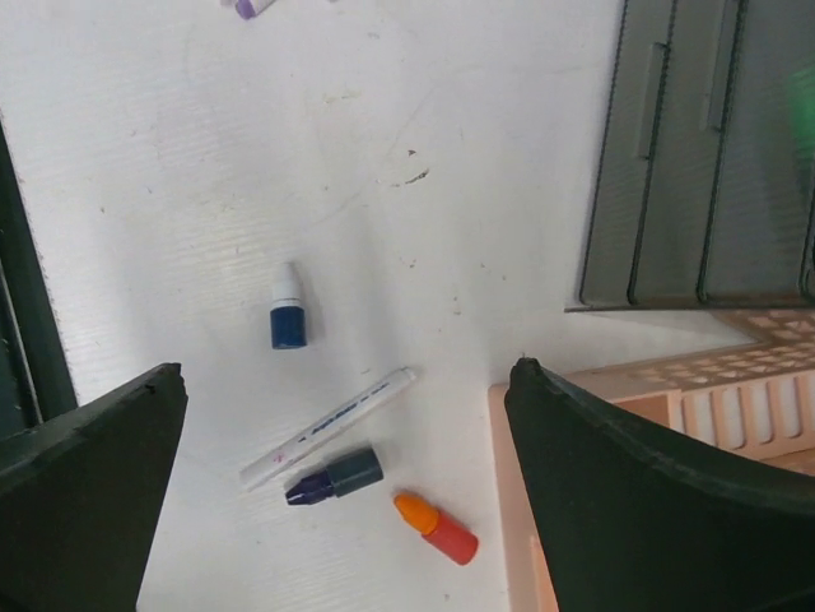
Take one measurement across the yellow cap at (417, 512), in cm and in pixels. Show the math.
Physical size ≈ 3.0 cm
Edge pixels: (396, 496), (435, 526)
Size in pixels = √((435 − 396)² + (526 − 496)²) = 49 px
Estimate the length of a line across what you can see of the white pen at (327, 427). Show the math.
Physical size ≈ 12.3 cm
Edge pixels: (243, 483), (413, 371)
Size in pixels = √((413 − 243)² + (483 − 371)²) = 204 px
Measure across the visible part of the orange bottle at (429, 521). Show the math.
Physical size ≈ 6.0 cm
Edge pixels: (396, 497), (474, 555)
Size in pixels = √((474 − 396)² + (555 − 497)²) = 97 px
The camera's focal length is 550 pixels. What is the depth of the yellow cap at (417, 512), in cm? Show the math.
Depth = focal length × physical size / size in pixels = 550 × 3.0 / 49 = 33.7 cm
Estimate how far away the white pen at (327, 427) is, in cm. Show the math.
Depth = focal length × physical size / size in pixels = 550 × 12.3 / 204 = 33.2 cm
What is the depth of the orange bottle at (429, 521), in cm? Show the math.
Depth = focal length × physical size / size in pixels = 550 × 6.0 / 97 = 34.0 cm
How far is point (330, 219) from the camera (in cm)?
34.3
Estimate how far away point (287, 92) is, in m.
0.339
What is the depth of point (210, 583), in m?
0.326
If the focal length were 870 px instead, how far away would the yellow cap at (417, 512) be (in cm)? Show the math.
Depth = focal length × physical size / size in pixels = 870 × 3.0 / 49 = 53.3 cm
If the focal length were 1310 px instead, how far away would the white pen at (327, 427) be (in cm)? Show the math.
Depth = focal length × physical size / size in pixels = 1310 × 12.3 / 204 = 79.0 cm
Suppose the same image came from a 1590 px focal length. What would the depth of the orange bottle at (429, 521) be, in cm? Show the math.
Depth = focal length × physical size / size in pixels = 1590 × 6.0 / 97 = 98.4 cm
